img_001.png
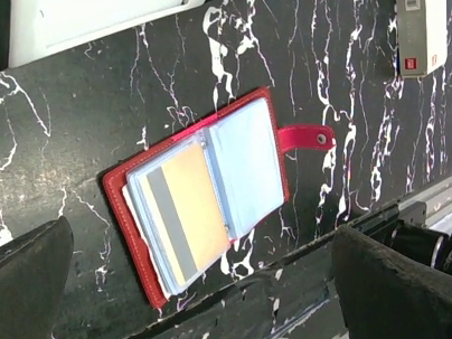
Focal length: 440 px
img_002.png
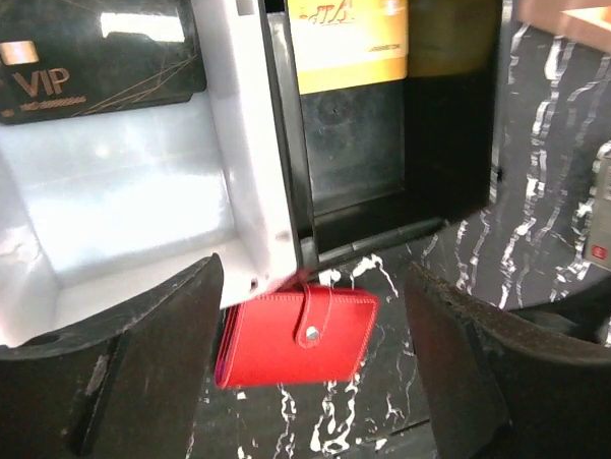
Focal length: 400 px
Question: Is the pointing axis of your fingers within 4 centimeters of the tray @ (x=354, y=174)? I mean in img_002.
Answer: Nope

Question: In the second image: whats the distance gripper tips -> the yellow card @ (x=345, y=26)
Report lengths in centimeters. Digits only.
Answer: 14.6

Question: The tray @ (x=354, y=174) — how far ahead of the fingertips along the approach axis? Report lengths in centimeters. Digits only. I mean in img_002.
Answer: 11.0

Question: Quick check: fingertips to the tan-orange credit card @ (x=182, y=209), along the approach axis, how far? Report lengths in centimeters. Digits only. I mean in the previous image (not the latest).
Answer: 8.9

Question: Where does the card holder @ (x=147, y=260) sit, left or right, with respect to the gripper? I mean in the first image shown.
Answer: left

